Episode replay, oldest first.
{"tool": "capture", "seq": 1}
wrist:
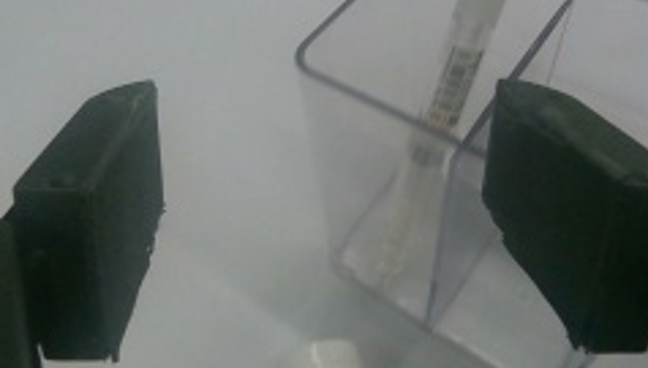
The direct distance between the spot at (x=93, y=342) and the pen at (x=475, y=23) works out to 11.7 centimetres.
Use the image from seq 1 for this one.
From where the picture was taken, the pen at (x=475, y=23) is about 14.9 centimetres away.
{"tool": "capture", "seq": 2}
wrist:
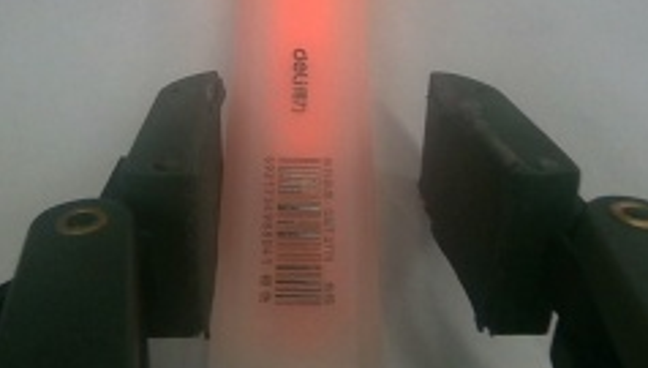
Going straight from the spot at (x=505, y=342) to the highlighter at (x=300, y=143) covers 4.6 centimetres.
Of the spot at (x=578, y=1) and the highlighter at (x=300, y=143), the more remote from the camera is the spot at (x=578, y=1).
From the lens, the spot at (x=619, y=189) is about 11.2 centimetres away.
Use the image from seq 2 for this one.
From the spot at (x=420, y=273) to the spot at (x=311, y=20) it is 4.8 centimetres.
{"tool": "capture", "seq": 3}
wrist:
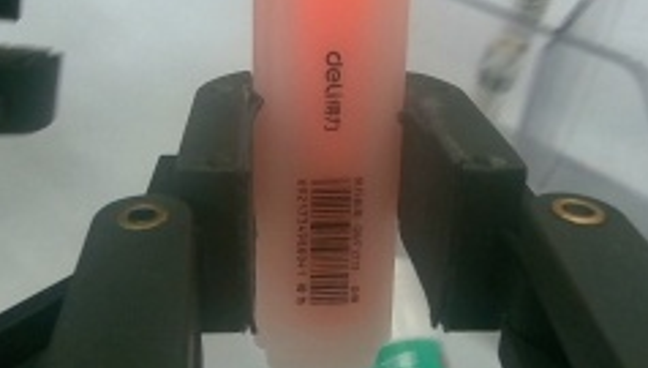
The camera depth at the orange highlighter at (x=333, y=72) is 9.1 centimetres.
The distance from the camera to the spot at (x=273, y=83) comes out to 9.2 centimetres.
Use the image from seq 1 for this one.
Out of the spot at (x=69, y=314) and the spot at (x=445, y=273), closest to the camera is the spot at (x=69, y=314).
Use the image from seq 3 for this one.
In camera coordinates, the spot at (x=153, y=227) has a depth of 6.9 centimetres.
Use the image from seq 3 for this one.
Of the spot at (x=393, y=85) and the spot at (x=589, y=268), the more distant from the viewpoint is the spot at (x=393, y=85).
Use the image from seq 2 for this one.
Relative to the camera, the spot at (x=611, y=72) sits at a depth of 12.2 centimetres.
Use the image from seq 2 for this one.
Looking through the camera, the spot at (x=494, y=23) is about 12.4 centimetres away.
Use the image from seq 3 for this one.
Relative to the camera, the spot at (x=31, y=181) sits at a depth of 23.5 centimetres.
